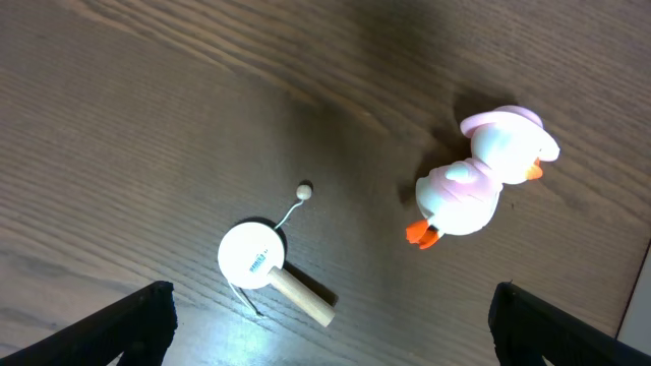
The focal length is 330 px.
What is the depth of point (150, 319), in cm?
8.6
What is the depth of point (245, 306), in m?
0.259
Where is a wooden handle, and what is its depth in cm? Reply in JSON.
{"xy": [288, 285], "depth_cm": 24.8}
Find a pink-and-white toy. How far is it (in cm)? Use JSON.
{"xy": [458, 192], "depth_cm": 22.2}
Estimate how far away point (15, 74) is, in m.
0.256
